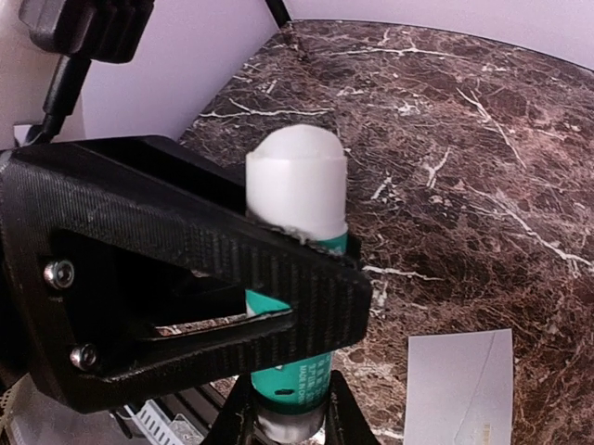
Determine whether point (109, 124) or the glue stick @ (295, 372) is closer to the camera. Answer: the glue stick @ (295, 372)
Determine whether point (304, 17) or point (355, 334) is closer to the camera. Answer: point (355, 334)
Determine whether point (492, 298) or point (80, 49) is closer to the camera. Answer: point (80, 49)
